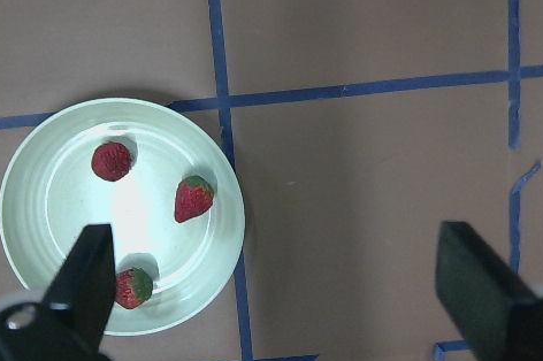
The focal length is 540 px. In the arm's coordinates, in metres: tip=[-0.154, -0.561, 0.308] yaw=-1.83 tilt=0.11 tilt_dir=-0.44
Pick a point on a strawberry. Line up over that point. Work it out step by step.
Strawberry: at (194, 193)
Going straight down, the gripper lands at: (251, 118)
Gap right in the picture ~ -0.046 m
Gap up in the picture ~ -0.054 m
Picture right, in the arm's axes = (cos(yaw), sin(yaw)) = (cos(-1.83), sin(-1.83)) = (-0.256, -0.967)
Picture up, in the arm's axes = (-sin(yaw), cos(yaw)) = (0.967, -0.256)
Move = gap right * picture right + gap up * picture up = -0.046 * (-0.256, -0.967) + (-0.054) * (0.967, -0.256) = (-0.040, 0.058) m
Target = tip + move = (-0.154, -0.561) + (-0.040, 0.058) = (-0.194, -0.503) m
Length of the move = sqrt((-0.040)**2 + 0.058**2) = 0.070 m
Lined up before the move (within 0.02 m)? 0.070 >= 0.02, so no
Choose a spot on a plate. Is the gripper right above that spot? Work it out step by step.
Plate: at (51, 194)
Going straight down, the gripper lands at: (251, 118)
Gap right in the picture ~ -0.166 m
Gap up in the picture ~ -0.060 m
Picture right, in the arm's axes = (cos(yaw), sin(yaw)) = (cos(-1.83), sin(-1.83)) = (-0.256, -0.967)
Picture up, in the arm's axes = (-sin(yaw), cos(yaw)) = (0.967, -0.256)
Move = gap right * picture right + gap up * picture up = -0.166 * (-0.256, -0.967) + (-0.060) * (0.967, -0.256) = (-0.016, 0.176) m
Target = tip + move = (-0.154, -0.561) + (-0.016, 0.176) = (-0.170, -0.385) m
Length of the move = sqrt((-0.016)**2 + 0.176**2) = 0.177 m
Lined up (within 0.02 m)? 0.177 >= 0.02, so no
